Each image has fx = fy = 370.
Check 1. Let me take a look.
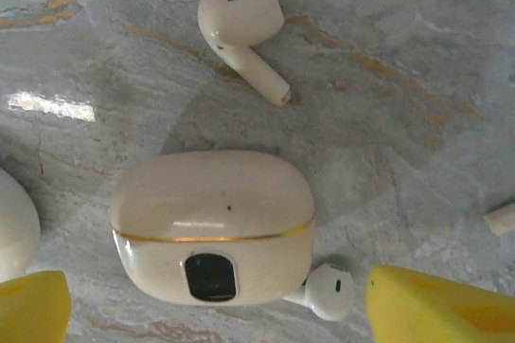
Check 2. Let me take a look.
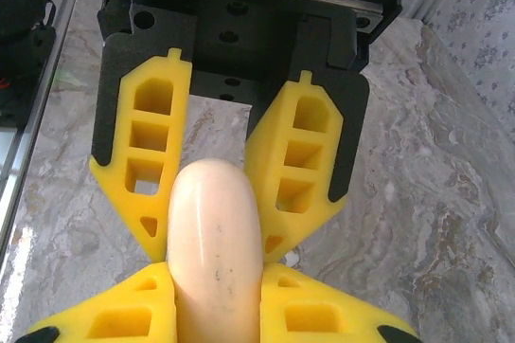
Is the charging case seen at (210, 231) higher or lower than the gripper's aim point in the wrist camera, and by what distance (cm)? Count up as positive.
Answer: +2.1
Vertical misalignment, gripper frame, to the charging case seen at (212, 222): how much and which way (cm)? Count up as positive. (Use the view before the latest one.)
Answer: +1.8
